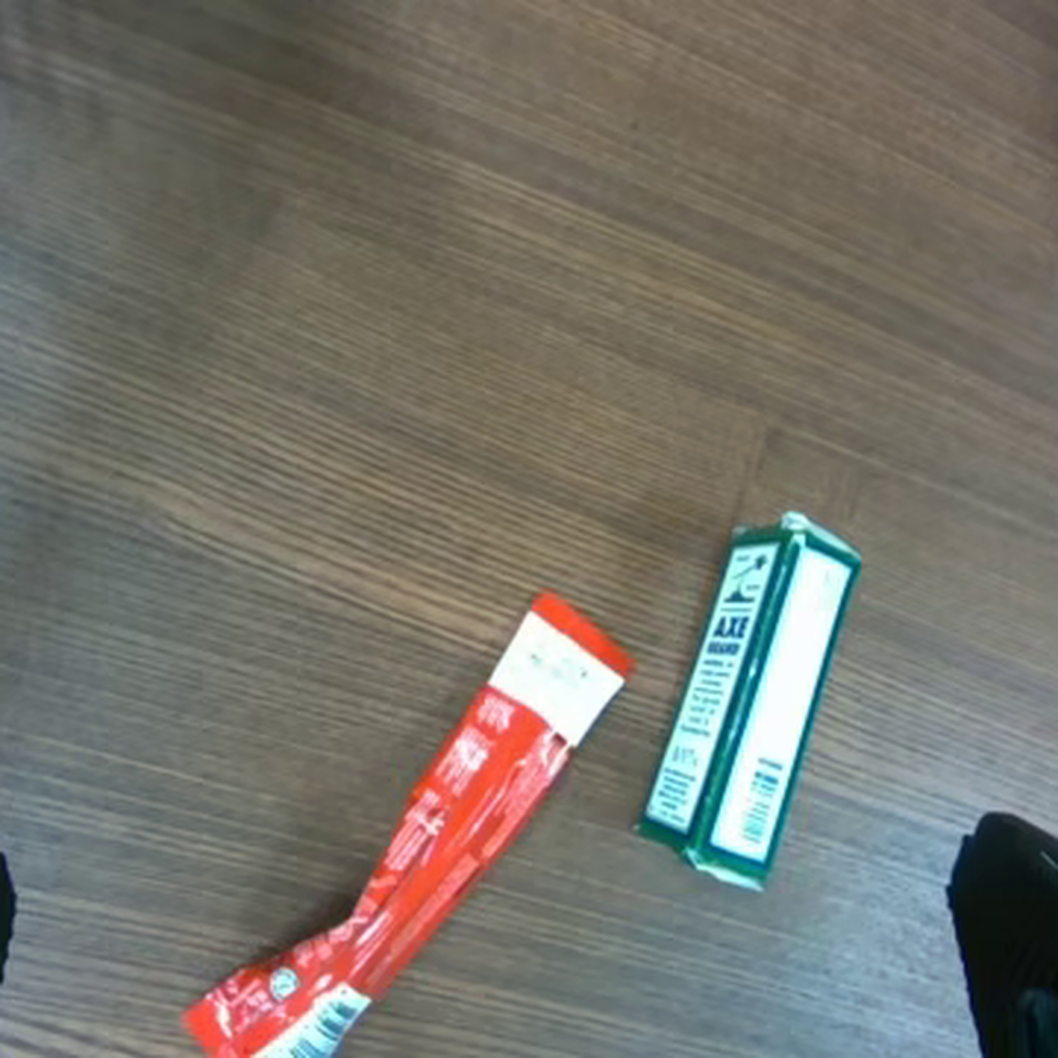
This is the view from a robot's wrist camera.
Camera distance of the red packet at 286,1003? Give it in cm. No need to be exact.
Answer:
24 centimeters
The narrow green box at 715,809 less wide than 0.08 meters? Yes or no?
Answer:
Yes
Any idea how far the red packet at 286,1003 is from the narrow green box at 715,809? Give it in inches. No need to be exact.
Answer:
5 inches
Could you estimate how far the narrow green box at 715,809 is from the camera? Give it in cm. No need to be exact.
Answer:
25 centimeters
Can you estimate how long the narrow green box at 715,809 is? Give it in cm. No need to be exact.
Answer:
10 centimeters
